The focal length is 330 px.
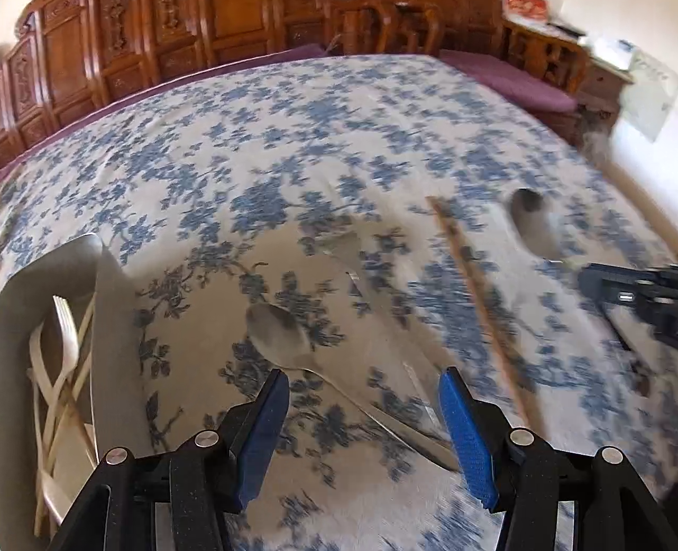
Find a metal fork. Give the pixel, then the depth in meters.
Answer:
[346,250], 0.230 meters

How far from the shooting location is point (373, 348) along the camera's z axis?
18.3cm

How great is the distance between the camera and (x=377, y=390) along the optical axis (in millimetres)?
167

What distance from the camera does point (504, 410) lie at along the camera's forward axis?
0.15 meters

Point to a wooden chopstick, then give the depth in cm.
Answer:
[481, 303], 20.0 cm

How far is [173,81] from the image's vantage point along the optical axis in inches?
35.26

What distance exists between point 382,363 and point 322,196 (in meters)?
0.15

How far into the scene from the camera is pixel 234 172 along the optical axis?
0.30 m

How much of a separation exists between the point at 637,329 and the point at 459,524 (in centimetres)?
21.3

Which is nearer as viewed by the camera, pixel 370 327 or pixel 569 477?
pixel 569 477

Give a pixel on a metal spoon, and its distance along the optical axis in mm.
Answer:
(281,334), 189 mm

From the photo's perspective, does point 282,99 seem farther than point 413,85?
No

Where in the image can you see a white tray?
(6, 356)

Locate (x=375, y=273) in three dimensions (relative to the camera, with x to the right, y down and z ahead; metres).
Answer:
(0.024, -0.002, 0.217)

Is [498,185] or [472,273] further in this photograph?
[498,185]

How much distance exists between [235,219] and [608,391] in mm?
308

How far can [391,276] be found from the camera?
8.47 inches

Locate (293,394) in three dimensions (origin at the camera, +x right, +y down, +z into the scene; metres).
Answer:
(-0.026, 0.064, 0.167)

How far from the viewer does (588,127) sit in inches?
44.09

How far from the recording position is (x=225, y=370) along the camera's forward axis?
17.5 centimetres

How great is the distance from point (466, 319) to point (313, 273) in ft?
0.34
